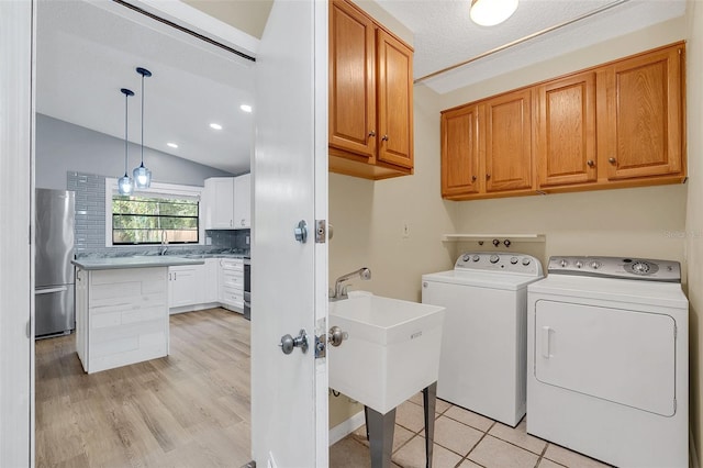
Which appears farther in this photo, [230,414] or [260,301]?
[230,414]

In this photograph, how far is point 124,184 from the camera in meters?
3.35

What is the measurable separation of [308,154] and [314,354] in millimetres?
548

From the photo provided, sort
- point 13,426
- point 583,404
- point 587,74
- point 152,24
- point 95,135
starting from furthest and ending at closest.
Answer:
point 95,135, point 587,74, point 583,404, point 152,24, point 13,426

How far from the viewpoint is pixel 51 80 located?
3.24m

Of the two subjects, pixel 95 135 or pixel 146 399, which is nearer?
pixel 146 399

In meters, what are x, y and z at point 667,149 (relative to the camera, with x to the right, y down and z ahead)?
(1.83, -0.49, 1.81)

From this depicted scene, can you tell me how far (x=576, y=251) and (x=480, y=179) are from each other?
2.86ft

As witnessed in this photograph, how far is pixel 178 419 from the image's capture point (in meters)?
2.09

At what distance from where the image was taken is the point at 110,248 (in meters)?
4.86

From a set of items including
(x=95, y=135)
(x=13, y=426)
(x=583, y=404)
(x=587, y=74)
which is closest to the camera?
(x=13, y=426)

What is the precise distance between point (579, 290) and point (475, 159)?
4.14ft

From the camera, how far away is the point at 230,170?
6.05 meters

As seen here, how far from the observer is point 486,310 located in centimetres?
209

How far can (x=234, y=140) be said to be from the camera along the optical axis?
177 inches

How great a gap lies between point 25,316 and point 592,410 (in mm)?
2468

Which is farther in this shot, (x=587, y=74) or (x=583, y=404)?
(x=587, y=74)

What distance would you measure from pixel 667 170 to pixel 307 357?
2276 mm

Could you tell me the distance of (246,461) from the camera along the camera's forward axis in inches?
68.6

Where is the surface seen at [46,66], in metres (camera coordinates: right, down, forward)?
(-2.84, -1.56, 2.91)

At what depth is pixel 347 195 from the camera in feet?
6.36

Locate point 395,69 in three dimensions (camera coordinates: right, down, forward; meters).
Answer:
(0.26, -0.96, 1.83)

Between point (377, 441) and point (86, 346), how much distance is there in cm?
286
